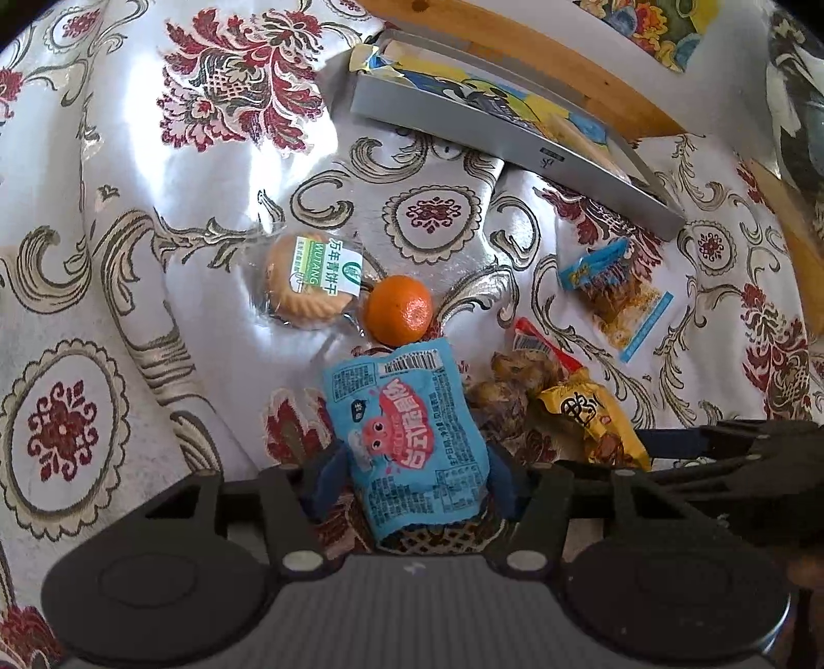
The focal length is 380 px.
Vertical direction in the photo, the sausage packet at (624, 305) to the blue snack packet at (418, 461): down.
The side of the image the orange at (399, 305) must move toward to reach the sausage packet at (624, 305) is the right.
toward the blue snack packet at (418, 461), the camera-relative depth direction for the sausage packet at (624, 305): closer
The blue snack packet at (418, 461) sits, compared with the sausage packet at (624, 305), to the left in the photo.
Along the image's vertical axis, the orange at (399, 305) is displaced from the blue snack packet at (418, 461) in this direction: up.
